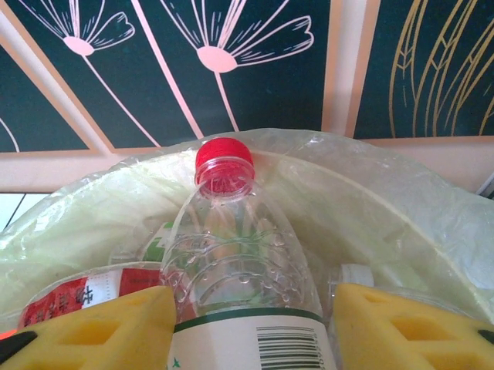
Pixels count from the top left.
Gripper-to-bottle at (249, 311) alignment offset, please. Reply in plain English.
=> Move 0.001 meters to the left and 0.005 meters down to align with the bottle at (249, 311).
